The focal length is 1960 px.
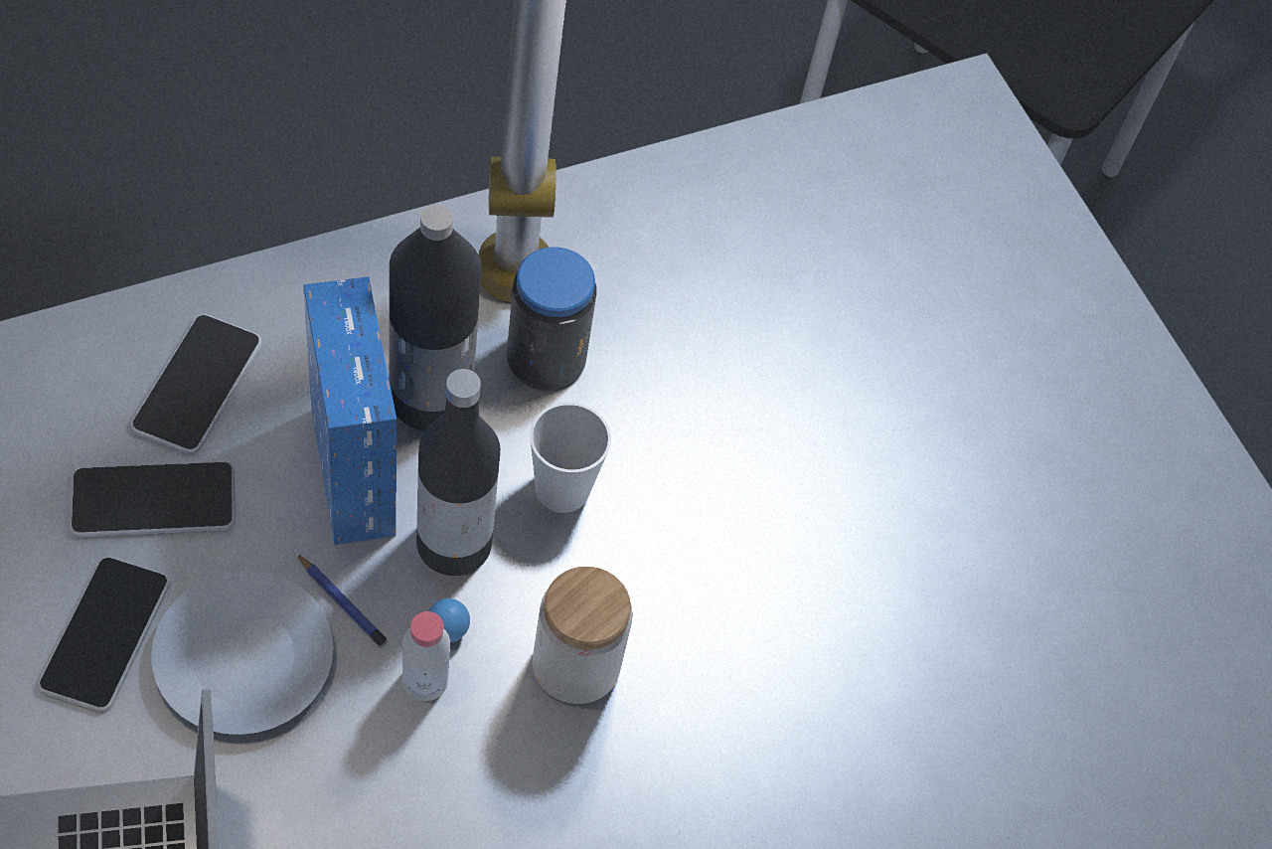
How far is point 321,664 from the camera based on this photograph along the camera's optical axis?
74.13 inches

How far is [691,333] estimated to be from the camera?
84.54 inches

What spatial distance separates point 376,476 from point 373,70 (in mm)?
1442

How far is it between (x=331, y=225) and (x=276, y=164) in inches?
5.65

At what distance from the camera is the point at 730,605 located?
1980mm

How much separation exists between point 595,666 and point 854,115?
833 millimetres

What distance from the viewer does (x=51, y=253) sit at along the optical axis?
291.2 cm

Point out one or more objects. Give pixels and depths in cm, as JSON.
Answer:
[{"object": "phone", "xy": [152, 499], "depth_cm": 196.4}, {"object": "bottle", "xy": [457, 482], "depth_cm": 180.5}]

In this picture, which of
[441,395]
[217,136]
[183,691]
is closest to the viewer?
[183,691]

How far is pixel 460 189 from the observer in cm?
305.4

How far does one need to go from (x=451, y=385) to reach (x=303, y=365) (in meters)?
0.40

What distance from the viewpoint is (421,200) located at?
3.04 m

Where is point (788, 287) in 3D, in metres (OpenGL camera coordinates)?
(0.170, 0.153, -2.193)

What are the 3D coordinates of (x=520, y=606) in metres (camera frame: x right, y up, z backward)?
(-0.115, -0.182, -1.955)

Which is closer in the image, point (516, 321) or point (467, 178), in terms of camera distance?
point (516, 321)

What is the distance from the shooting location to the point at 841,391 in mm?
2129

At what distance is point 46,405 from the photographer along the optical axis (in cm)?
201.6

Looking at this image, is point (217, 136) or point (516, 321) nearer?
point (516, 321)
